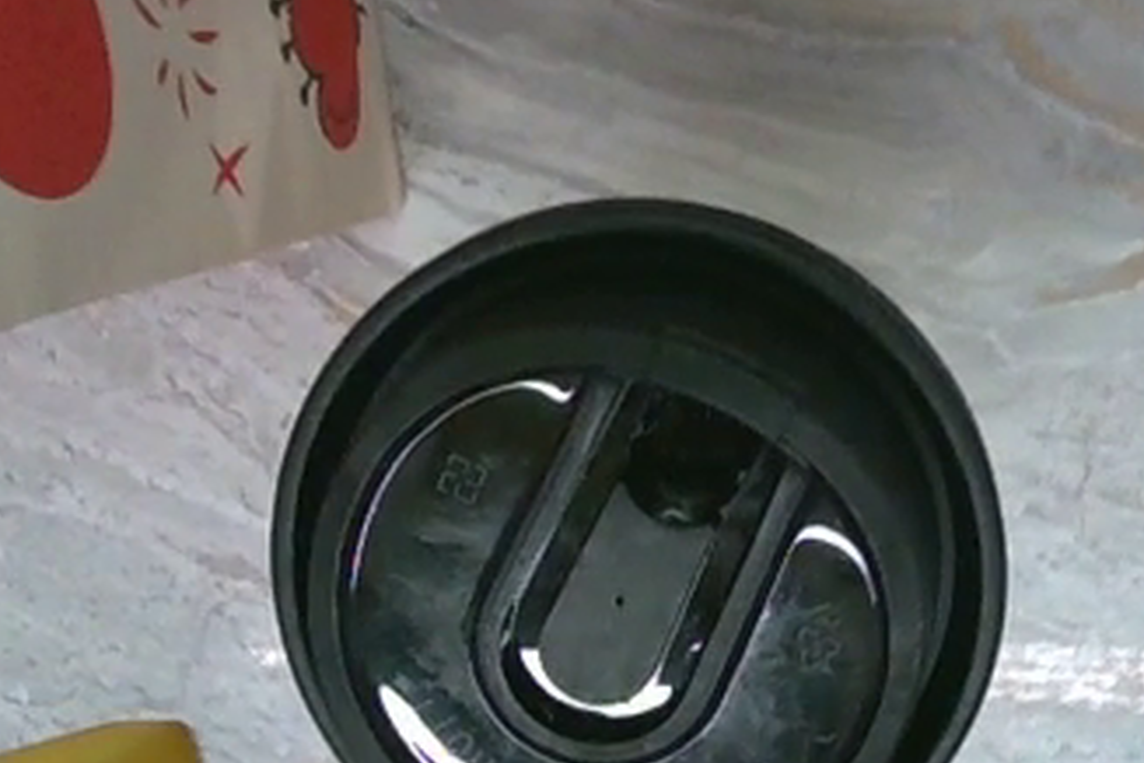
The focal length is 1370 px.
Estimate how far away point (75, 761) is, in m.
0.083
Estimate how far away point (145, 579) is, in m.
0.268
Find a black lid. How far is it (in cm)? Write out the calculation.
Position in the image: (641, 537)
Edges: (274, 560), (1002, 560)
Apparent size = 1002 - 274 = 728 px
Real size ≈ 8.6 cm
Distance from the camera = focal length * real size / apparent size = 1370 * 8.6 / 728 = 16.2 cm
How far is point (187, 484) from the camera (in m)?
0.265
